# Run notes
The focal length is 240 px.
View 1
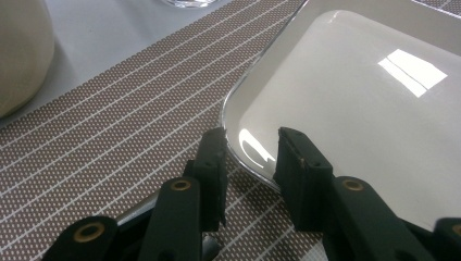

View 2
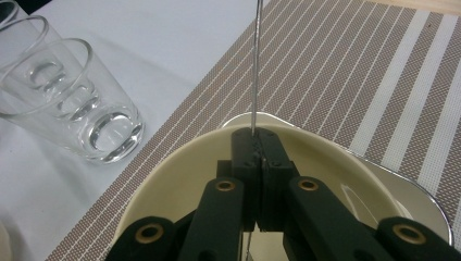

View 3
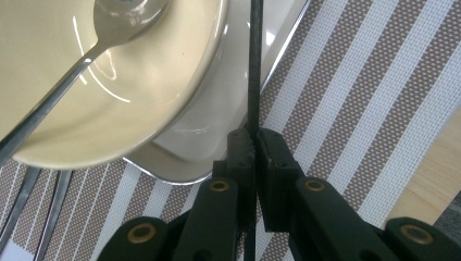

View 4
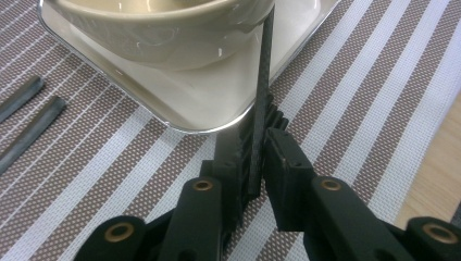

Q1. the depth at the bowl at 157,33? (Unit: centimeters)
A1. 8.4 cm.

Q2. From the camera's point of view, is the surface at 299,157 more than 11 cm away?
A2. No.

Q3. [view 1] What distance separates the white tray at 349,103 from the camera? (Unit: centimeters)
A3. 13.1 cm.

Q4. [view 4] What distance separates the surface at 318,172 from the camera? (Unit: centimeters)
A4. 13.0 cm.

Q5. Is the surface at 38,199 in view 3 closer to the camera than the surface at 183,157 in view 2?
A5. No.

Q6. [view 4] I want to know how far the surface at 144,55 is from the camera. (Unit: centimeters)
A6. 10.3 cm.

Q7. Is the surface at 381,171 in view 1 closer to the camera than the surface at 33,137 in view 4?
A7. Yes.

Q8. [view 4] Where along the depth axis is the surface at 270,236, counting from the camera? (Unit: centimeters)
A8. 11.9 cm.

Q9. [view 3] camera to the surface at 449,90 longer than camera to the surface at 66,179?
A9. No.

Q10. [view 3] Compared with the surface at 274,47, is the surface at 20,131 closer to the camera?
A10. Yes.

